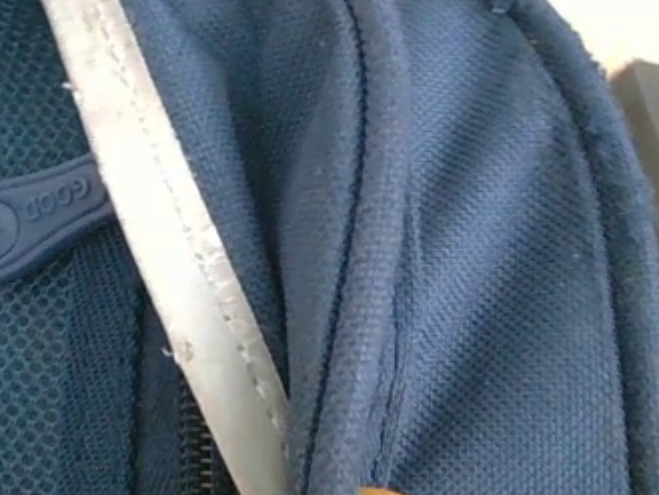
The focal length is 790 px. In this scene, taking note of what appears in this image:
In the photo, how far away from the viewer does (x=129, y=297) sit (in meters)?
0.113

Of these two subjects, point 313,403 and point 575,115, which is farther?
point 575,115

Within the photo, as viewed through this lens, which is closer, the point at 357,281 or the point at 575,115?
the point at 357,281

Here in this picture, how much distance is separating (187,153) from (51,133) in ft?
0.122

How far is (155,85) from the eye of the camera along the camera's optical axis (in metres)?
0.095

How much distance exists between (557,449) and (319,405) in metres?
0.040

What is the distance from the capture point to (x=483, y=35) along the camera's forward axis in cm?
11.4

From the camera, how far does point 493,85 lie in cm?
11.1

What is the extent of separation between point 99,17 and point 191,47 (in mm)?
12

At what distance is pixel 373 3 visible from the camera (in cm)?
9.1

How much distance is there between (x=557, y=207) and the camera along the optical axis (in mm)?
108

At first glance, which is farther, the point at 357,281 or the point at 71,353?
the point at 71,353

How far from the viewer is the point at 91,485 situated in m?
0.111

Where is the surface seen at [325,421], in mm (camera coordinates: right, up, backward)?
(0, -16, -74)

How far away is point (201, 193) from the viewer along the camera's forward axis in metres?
0.092

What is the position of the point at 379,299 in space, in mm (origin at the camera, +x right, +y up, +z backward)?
(5, -5, -78)

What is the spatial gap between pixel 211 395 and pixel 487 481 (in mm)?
38

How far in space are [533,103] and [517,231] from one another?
19 mm

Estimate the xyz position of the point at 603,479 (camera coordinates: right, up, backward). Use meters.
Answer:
(0.034, -0.029, -0.099)

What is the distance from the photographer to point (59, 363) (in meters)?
0.115

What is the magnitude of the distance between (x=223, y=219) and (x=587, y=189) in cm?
5.1
